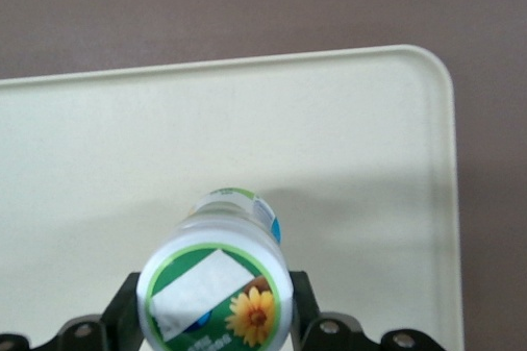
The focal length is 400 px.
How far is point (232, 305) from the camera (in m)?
0.136
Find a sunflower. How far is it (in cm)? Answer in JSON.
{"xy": [252, 322], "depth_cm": 13.5}
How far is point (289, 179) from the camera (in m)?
0.291
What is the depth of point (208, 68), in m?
0.287
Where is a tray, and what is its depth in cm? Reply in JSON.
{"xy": [48, 183], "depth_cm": 29.4}
